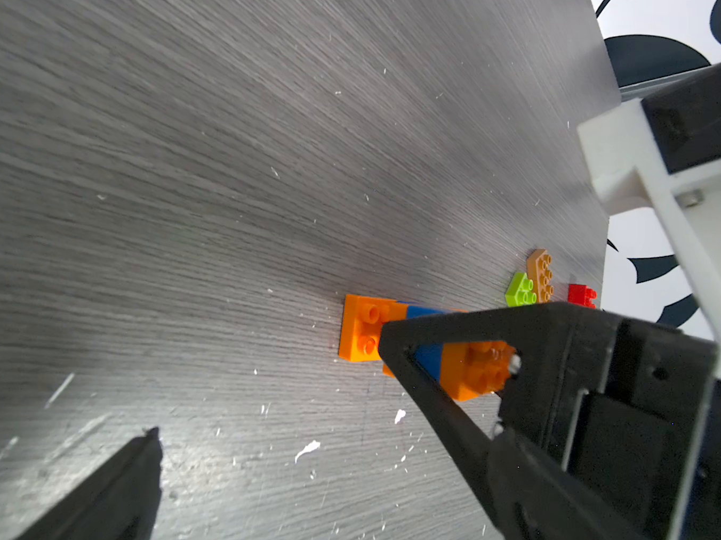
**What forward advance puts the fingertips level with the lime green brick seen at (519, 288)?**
Roughly 0.225 m.

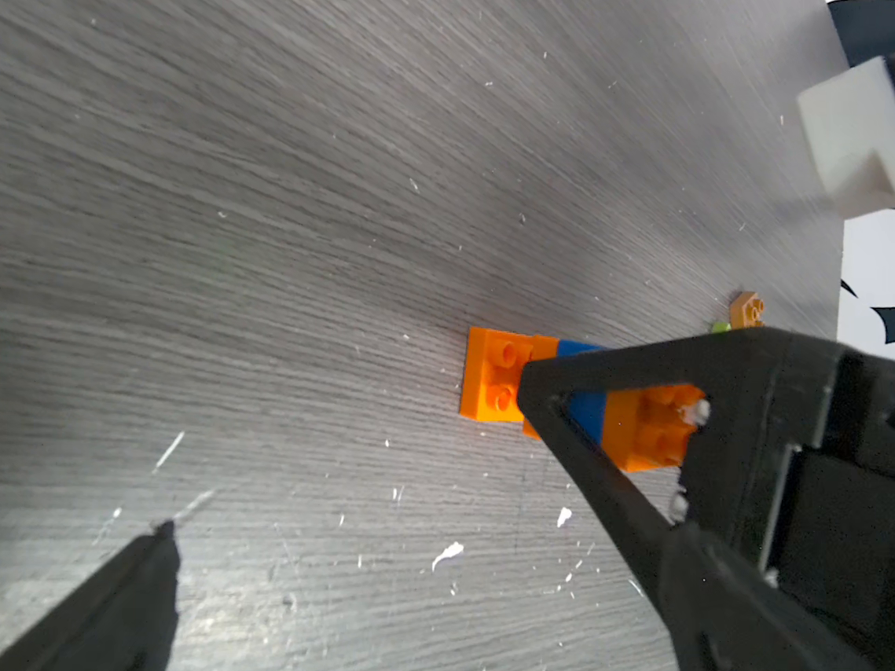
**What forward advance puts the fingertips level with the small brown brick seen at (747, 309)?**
Roughly 0.274 m.

